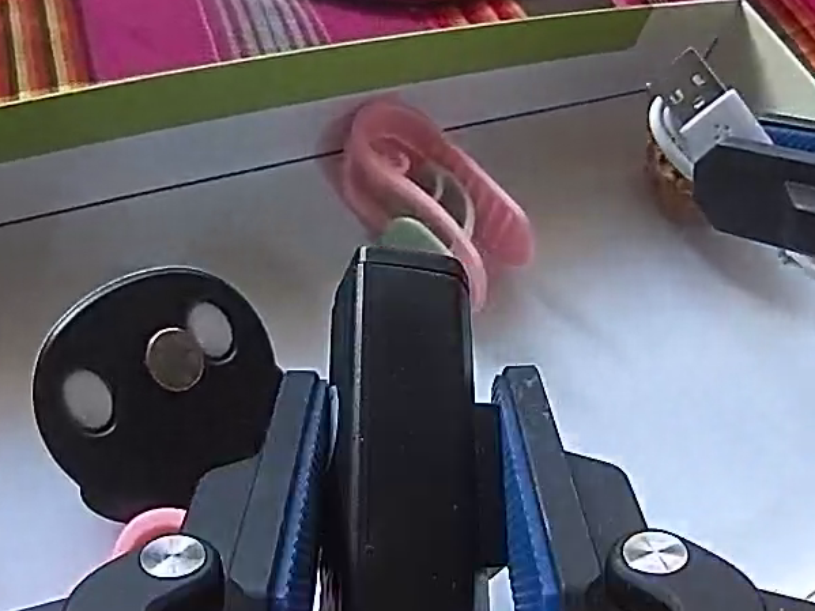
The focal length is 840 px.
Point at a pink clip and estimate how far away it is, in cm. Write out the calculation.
Location: (395, 149)
Edges: (349, 127), (496, 266)
Apparent size = √((496 - 349)² + (266 - 127)²) = 202 px
Actual size ≈ 4.6 cm
Distance from the camera = focal length · actual size / apparent size = 840 · 4.6 / 202 = 19.1 cm
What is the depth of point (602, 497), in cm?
8.9
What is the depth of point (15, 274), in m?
0.16
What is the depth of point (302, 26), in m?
0.23
